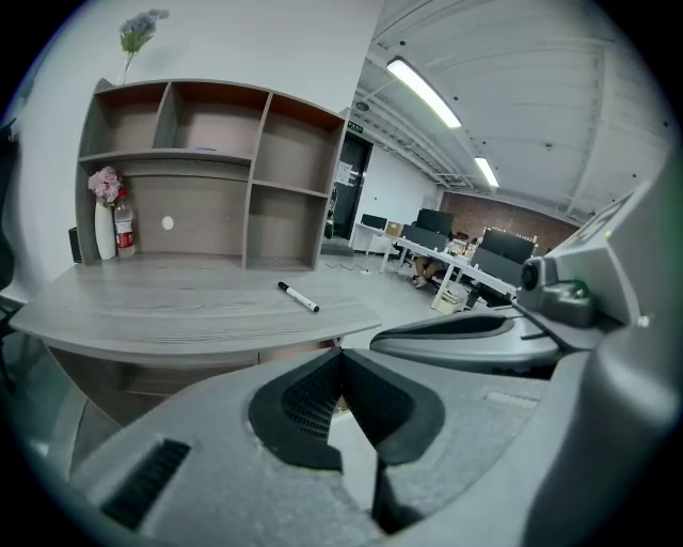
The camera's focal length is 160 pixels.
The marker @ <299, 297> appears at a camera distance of 1.3 ft.
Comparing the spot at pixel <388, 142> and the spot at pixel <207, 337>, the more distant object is the spot at pixel <388, 142>.
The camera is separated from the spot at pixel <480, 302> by 8.3 ft.
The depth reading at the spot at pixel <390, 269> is 11.0 ft.
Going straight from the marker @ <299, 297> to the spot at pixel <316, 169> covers 1.6 ft.
